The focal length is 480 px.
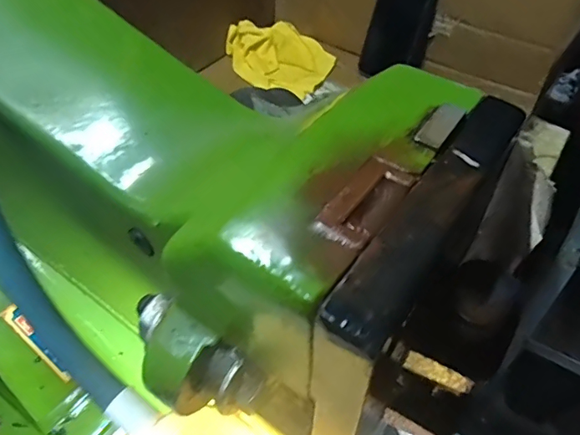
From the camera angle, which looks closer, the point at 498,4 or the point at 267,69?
the point at 498,4

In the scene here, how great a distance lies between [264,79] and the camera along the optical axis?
2.432 feet

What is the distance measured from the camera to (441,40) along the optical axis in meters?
0.704

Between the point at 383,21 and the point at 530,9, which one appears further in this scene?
the point at 383,21

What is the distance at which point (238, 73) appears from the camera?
2.494 feet

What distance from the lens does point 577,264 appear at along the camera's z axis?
0.699m

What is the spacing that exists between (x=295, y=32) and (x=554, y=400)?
33.28 inches

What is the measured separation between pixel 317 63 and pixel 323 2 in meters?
0.112

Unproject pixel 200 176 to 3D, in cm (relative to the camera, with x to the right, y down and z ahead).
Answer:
(-2.5, -1.1, 13.4)

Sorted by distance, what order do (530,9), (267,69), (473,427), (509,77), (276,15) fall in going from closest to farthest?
1. (530,9)
2. (509,77)
3. (267,69)
4. (276,15)
5. (473,427)

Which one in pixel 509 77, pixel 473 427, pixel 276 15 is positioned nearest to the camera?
pixel 509 77

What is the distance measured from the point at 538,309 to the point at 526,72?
37.2 centimetres

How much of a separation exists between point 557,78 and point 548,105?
0.285 feet

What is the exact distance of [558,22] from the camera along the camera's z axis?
2.023 ft

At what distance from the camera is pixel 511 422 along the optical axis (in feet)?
3.237

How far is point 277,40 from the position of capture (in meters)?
0.776

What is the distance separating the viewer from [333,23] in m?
0.807

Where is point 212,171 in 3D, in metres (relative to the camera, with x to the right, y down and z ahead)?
(-0.022, -0.013, 0.135)

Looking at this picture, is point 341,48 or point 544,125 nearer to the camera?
point 544,125

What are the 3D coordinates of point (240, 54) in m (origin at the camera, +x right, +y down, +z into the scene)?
(-0.079, -0.258, 0.767)

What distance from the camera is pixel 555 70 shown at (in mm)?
1502

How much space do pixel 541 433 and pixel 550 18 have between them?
0.786 m
